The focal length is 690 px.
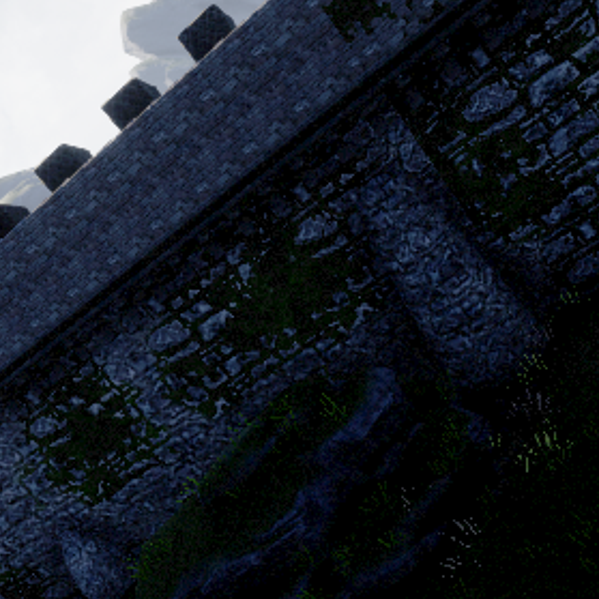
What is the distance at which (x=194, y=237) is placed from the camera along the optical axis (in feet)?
56.7

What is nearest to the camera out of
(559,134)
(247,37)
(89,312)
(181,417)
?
(247,37)

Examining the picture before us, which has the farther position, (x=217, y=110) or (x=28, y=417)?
(x=28, y=417)

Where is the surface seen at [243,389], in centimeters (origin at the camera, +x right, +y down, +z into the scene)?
(-164, 261, 1946)

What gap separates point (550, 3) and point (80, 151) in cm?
1364

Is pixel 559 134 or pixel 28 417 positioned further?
pixel 28 417

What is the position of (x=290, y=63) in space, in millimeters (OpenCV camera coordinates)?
(-232, -5143, 15555)

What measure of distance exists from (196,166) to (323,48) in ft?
12.8

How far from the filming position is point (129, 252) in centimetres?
1740

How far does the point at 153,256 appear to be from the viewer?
57.4ft

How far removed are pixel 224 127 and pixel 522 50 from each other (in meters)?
6.82

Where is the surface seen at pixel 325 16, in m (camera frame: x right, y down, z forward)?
(0.50, -5.98, 15.17)

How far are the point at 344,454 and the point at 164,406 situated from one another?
267 inches

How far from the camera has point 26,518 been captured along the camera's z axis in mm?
21677

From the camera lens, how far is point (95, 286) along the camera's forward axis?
1781cm

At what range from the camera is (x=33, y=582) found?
74.9ft

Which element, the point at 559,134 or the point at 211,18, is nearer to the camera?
the point at 559,134

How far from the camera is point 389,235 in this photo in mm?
16826

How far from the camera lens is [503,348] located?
16.7 meters

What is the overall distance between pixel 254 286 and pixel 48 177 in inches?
310

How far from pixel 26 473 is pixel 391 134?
48.8 feet

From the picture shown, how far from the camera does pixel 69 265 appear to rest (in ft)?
57.7

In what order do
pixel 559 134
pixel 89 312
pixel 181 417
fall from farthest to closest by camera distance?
1. pixel 181 417
2. pixel 89 312
3. pixel 559 134
